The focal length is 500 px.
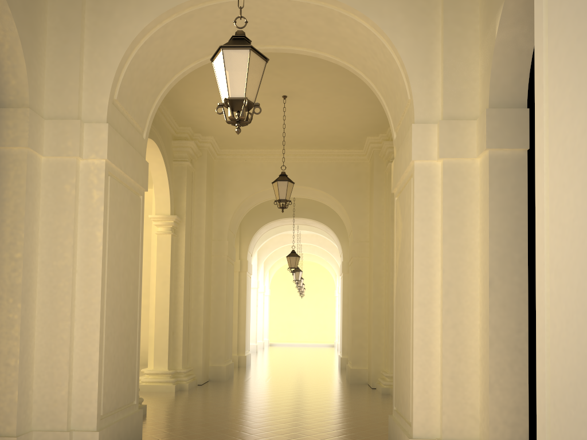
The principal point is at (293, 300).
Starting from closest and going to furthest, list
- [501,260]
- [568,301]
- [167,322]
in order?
1. [568,301]
2. [501,260]
3. [167,322]

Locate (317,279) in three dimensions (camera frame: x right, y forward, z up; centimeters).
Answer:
(199, 4098, 169)

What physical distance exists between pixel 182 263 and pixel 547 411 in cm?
1103

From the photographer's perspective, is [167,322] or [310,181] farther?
[310,181]

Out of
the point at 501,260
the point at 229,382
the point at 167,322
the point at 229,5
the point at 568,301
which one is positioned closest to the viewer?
the point at 568,301

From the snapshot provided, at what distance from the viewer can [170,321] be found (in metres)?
12.4

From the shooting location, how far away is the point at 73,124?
5.78 m

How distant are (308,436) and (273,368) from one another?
35.5 ft

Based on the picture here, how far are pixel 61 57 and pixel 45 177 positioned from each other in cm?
143

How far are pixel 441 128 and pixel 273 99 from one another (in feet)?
20.8

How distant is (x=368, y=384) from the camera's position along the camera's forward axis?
13.8m

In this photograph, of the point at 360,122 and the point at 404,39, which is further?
the point at 360,122

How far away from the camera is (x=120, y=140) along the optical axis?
626 cm

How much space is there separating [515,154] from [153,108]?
4922 millimetres

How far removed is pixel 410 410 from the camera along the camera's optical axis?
19.0 feet

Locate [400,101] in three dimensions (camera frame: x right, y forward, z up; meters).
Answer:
(1.36, 6.38, 2.53)

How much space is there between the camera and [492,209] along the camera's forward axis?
17.4 ft

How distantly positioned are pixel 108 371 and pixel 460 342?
413 centimetres

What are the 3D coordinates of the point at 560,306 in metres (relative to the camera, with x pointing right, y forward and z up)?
(1.24, 2.34, -0.03)

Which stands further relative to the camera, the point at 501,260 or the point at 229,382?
the point at 229,382

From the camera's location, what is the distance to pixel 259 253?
28.0 meters

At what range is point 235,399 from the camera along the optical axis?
36.0 feet

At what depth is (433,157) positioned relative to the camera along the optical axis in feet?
18.8
